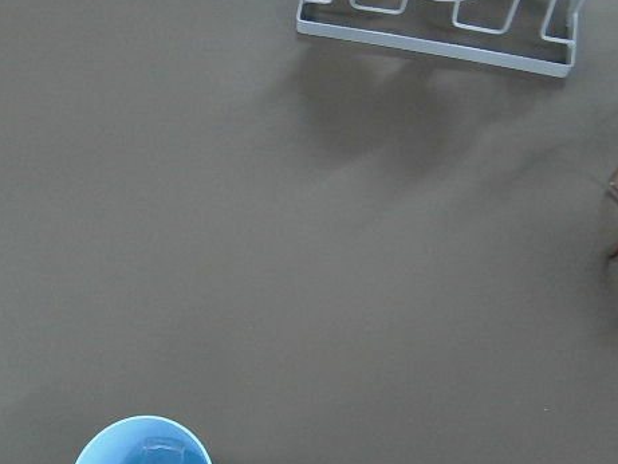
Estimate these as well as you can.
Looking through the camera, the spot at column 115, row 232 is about 47.2 cm away.
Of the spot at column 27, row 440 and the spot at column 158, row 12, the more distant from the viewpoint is the spot at column 158, row 12.
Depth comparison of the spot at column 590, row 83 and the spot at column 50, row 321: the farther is the spot at column 590, row 83.
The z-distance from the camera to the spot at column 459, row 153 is 50.1 cm.
